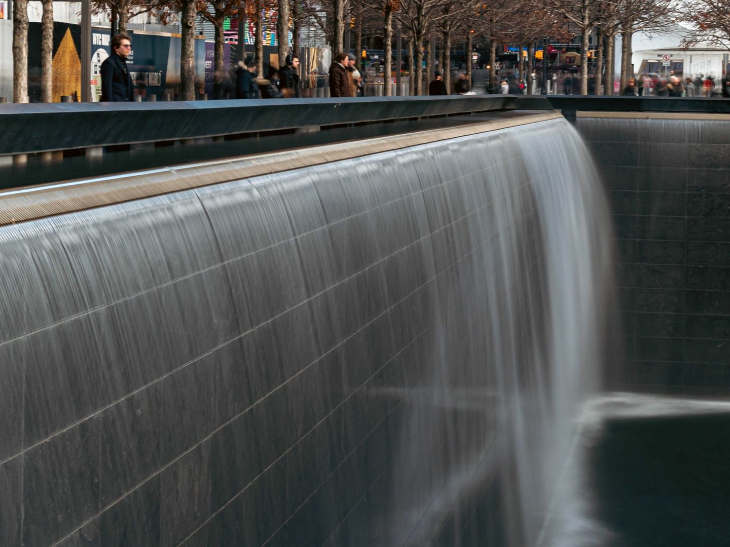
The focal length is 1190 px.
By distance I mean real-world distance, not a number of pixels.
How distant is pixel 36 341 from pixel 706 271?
14.5 metres

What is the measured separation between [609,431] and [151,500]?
12.4 metres

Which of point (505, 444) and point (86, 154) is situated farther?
point (505, 444)

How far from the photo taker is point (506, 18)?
44.0 m

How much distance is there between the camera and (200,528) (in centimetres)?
422

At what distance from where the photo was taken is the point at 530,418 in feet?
38.0

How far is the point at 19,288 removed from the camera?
3162 mm

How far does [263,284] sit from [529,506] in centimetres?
755

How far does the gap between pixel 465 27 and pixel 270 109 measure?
115 feet

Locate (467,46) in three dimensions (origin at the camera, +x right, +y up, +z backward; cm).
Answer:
(385, 858, -4479)

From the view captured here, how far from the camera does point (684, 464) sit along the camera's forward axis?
1473cm

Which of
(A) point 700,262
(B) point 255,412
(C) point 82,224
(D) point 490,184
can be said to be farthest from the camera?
(A) point 700,262

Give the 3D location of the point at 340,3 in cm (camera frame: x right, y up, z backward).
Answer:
(-50, 556, -2449)

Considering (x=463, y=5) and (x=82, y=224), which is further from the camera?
(x=463, y=5)

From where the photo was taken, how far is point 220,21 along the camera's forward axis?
30.7 metres

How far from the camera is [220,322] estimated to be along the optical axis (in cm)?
440

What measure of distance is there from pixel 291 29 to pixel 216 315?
129ft

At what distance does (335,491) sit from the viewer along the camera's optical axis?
5761 mm

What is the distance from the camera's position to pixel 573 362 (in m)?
14.7

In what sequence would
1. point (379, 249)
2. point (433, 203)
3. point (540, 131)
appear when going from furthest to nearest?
point (540, 131) → point (433, 203) → point (379, 249)

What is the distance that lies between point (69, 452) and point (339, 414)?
2.58 metres

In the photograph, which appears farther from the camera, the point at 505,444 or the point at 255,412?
the point at 505,444

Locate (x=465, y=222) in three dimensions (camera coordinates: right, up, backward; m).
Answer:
(0.74, 0.38, -8.78)
